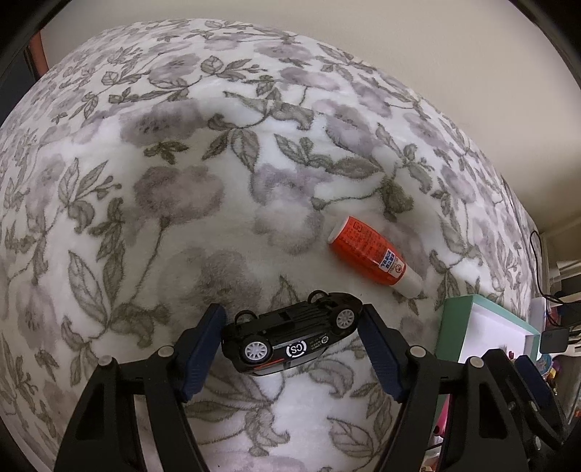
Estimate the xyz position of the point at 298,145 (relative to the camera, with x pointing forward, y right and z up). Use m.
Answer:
(0.157, 0.007, 0.079)

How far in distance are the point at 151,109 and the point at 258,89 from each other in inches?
3.89

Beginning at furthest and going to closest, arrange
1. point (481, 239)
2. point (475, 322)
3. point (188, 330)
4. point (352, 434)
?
point (481, 239) > point (475, 322) > point (352, 434) > point (188, 330)

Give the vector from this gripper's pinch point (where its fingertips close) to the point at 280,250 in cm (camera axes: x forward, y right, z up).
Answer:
(0.5, -0.6, 3.4)

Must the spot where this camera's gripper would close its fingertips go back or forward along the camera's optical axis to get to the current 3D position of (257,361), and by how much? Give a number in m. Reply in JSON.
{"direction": "back", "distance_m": 0.043}

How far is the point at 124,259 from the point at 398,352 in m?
0.154

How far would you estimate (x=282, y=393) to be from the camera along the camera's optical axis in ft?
0.372

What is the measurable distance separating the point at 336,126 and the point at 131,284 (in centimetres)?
19.1

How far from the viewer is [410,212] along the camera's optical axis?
0.163 meters

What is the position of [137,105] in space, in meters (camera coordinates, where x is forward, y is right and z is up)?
(0.141, -0.144, 0.137)

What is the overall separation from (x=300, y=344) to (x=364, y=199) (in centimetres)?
11.4

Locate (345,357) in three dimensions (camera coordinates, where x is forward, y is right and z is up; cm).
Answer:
(12.7, 3.5, -6.8)

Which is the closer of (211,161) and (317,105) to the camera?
(211,161)

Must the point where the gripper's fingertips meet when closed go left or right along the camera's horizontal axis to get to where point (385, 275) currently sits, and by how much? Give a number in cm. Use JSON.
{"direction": "right", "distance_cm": 6.0}

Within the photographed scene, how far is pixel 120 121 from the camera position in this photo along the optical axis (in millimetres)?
129

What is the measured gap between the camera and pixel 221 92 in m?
0.161

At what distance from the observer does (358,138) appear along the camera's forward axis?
165 mm

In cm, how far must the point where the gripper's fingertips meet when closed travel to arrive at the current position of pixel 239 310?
3.0

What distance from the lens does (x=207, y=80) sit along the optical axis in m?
0.162

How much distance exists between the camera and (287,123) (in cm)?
16.1

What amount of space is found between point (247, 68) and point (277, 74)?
34mm

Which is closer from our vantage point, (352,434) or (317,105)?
(352,434)

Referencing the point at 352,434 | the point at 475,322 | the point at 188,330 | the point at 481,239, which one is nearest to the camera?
the point at 188,330

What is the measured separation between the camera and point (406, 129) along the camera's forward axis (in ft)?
0.659

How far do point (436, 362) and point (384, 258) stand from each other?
0.078 meters

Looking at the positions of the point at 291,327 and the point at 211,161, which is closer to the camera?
the point at 291,327

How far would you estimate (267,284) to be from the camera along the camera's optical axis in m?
0.129
